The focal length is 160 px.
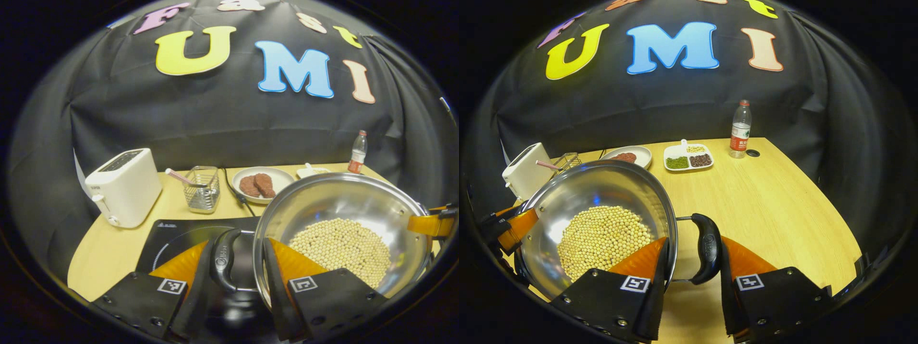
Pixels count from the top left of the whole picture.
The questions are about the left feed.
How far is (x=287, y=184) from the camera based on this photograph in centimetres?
51.6

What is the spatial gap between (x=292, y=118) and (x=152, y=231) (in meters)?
0.661

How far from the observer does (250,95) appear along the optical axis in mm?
531

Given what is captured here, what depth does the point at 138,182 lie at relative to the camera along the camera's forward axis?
14.64 inches

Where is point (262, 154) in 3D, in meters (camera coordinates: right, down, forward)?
(0.143, -0.086, 0.652)

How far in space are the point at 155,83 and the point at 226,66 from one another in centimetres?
29.7

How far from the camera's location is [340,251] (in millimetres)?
149

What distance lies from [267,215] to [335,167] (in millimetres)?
655

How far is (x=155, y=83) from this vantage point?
46.3 centimetres

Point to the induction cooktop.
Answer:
[177,235]

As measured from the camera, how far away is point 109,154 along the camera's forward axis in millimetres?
573

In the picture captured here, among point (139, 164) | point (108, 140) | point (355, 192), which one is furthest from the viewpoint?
point (108, 140)

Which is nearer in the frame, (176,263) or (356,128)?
(176,263)

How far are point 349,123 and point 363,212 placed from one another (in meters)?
0.649

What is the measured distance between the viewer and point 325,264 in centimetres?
13.7

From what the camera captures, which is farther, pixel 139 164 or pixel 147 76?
pixel 147 76

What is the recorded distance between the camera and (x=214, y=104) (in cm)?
54.1

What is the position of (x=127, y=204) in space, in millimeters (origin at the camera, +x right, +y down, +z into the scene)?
(-254, 89, 314)
